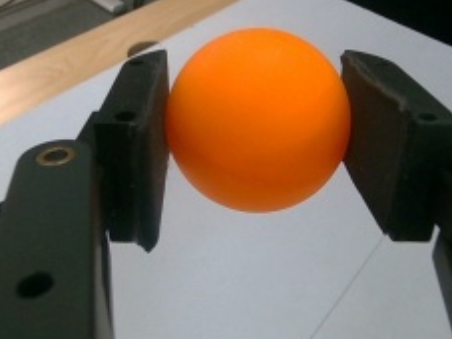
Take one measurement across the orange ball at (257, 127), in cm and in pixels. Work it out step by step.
Actual span ≈ 4.5 cm
Edges: (257, 28), (257, 210)
Span in pixels = 210 − 28 = 182 px
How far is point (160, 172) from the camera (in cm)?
9.6
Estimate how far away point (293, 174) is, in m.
0.10
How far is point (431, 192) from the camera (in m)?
0.09
